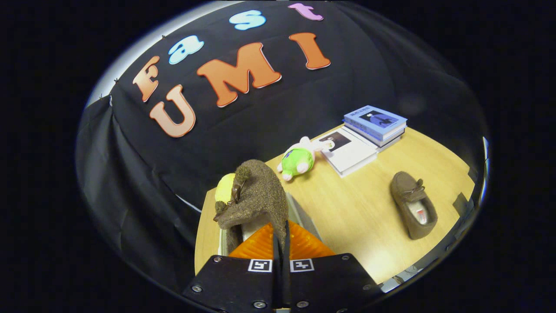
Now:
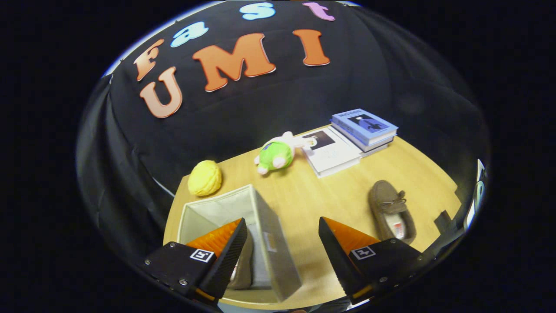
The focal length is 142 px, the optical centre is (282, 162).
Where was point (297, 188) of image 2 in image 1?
[323, 189]
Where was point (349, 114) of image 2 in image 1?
[359, 112]
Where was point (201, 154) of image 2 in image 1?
[222, 168]
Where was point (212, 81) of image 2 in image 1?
[222, 96]
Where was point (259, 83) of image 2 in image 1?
[268, 93]
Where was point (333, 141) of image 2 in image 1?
[349, 140]
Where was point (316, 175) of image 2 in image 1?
[338, 175]
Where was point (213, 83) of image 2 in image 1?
[223, 98]
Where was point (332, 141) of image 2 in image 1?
[348, 140]
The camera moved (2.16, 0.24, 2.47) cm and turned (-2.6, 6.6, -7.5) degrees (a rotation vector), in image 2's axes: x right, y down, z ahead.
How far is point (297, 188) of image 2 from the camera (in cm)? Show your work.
Match in image 1: (323, 189)
Lens distortion: small
Without the rotation = (323, 189) rotated by (2.6, -6.6, 7.5) degrees = (302, 186)
Parallax in x = 302 - 297 = 5 px, too small to triangulate
Estimated depth ≈ 44.0 cm
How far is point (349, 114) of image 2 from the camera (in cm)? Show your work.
Match in image 1: (359, 112)
Lens distortion: too large to triangulate
Estimated depth ≈ 56.2 cm
